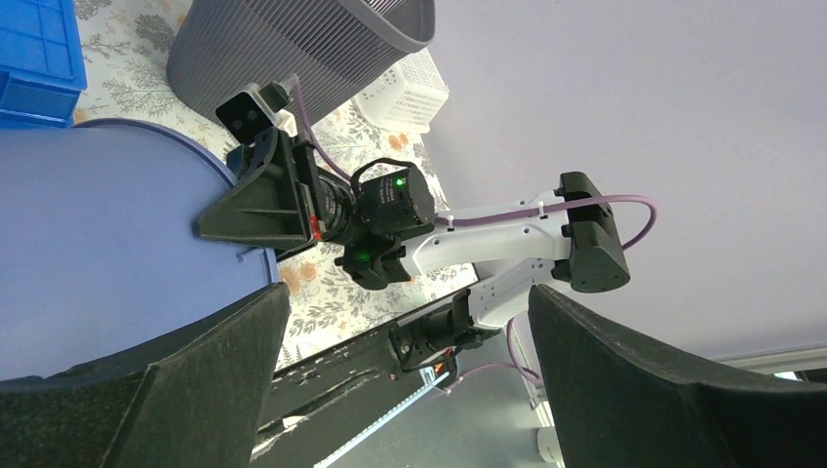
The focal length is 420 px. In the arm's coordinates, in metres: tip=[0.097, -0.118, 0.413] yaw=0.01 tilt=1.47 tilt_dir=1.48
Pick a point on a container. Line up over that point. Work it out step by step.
Container: pixel (248, 41)
Where the gripper would land: (108, 416)
Error right in the image: about -0.027 m, after correcting for the viewing angle (in raw pixels, the point is right of the landing spot)
Error up in the image: about 0.378 m
Image right, in the arm's axes = (cos(yaw), sin(yaw)) = (cos(0.01), sin(0.01)) = (1.000, 0.010)
Image up, in the arm's axes = (-sin(yaw), cos(yaw)) = (-0.010, 1.000)
Move = error right * image right + error up * image up = -0.027 * (1.000, 0.010) + 0.378 * (-0.010, 1.000) = (-0.031, 0.378) m
Goal = tip + move = (0.097, -0.118) + (-0.031, 0.378) = (0.066, 0.260) m
Length of the move = sqrt((-0.031)^2 + 0.378^2) = 0.379 m
Already lined up (within 0.02 m)? 0.379 >= 0.02, so no
